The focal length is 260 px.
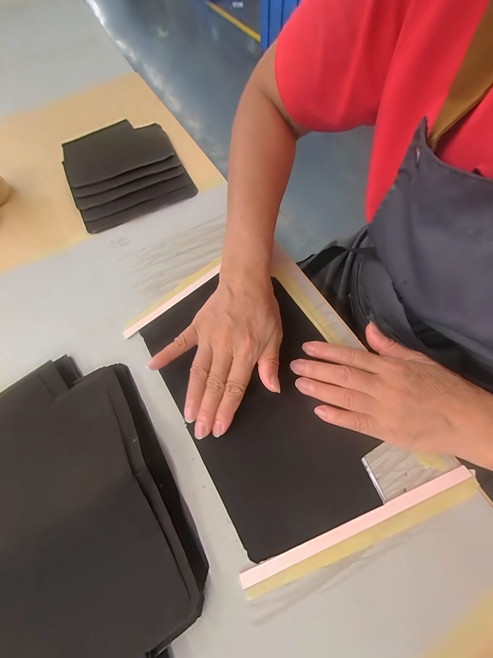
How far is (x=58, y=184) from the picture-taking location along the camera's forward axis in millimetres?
411

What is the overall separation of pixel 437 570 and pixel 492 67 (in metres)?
0.355

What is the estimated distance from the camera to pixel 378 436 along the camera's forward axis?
0.784 feet

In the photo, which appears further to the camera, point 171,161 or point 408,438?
point 171,161

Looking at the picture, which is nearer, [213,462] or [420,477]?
[420,477]

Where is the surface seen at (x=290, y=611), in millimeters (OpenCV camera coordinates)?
(34, 222, 202)

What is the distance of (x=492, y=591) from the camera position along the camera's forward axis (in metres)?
0.199

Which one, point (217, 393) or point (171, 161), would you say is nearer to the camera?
point (217, 393)

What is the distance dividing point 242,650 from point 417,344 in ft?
1.066

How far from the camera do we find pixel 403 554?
0.213 metres

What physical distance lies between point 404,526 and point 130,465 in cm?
24.3

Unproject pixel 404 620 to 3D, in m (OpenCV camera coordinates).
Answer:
(0.121, 0.223, 0.197)

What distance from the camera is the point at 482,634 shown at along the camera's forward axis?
191mm

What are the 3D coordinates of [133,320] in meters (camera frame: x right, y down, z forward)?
(-0.136, -0.010, 0.308)

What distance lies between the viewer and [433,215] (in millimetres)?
194

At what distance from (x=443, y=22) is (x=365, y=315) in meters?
0.275

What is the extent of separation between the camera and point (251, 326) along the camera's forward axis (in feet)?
0.830

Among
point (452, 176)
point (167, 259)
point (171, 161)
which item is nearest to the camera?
point (452, 176)

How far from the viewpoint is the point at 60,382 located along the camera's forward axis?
10.54 inches

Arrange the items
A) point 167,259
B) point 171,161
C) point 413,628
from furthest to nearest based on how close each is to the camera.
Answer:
point 171,161 → point 167,259 → point 413,628

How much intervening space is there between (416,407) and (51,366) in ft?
1.186

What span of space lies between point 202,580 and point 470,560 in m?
0.218

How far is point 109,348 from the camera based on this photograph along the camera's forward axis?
295 mm
